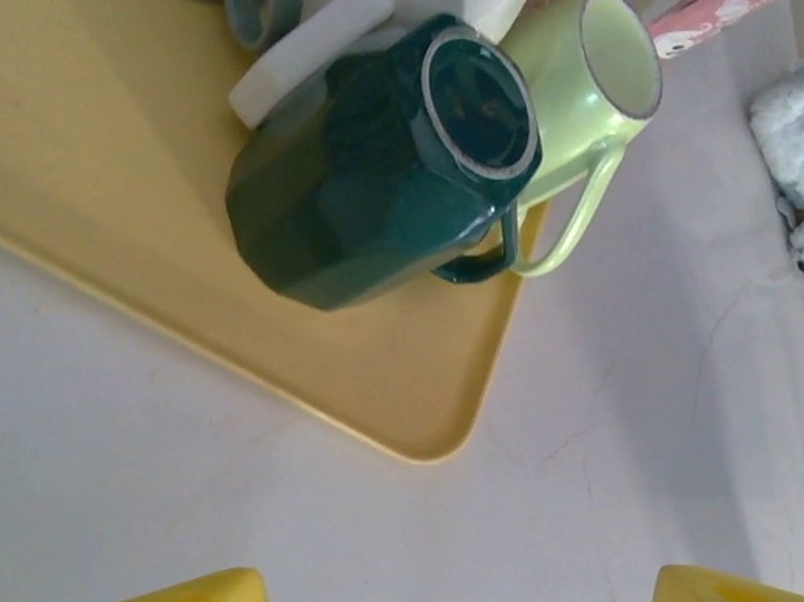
If the frame were rotated by two half-turns, where would the light green mug at (589, 85) sit relative to the dark green mug at (372, 163), left or right?
Answer: Right.
If the light green mug at (589, 85) switched sides relative to the gripper, would it end up on the camera's right?
Answer: No.
